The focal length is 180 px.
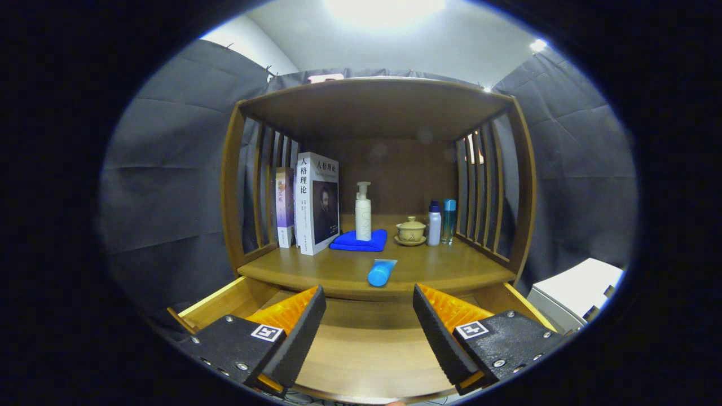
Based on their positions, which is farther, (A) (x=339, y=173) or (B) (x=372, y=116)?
(A) (x=339, y=173)

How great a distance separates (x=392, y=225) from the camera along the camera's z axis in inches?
22.56

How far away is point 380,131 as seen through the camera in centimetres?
47.5

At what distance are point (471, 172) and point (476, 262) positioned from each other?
0.272 metres

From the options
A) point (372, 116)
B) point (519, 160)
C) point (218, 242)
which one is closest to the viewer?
point (519, 160)

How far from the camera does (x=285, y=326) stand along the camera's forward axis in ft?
0.266

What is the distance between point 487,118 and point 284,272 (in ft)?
1.808

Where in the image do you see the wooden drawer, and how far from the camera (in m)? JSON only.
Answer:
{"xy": [366, 344], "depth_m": 0.223}

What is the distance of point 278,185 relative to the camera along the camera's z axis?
41.1 centimetres

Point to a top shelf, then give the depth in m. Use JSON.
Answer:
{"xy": [378, 107], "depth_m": 0.320}

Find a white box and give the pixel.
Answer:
(575, 293)

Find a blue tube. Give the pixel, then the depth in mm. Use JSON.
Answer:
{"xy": [382, 272], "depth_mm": 250}

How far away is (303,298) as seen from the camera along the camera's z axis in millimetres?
122

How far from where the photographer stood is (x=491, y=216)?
349mm

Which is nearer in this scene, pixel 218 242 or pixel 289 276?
pixel 289 276

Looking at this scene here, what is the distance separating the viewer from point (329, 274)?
29.2 centimetres

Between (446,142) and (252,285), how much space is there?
67.6 centimetres

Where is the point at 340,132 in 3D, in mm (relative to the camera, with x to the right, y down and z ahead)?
(-73, -252, 471)

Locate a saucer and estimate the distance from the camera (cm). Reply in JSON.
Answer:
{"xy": [410, 243], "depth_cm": 44.4}

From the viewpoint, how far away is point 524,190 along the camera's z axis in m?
0.220

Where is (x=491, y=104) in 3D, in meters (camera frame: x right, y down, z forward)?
(0.240, -0.236, 0.234)

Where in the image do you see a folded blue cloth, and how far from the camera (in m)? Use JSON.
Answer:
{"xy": [355, 245], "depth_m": 0.429}

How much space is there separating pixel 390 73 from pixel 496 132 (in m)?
0.964
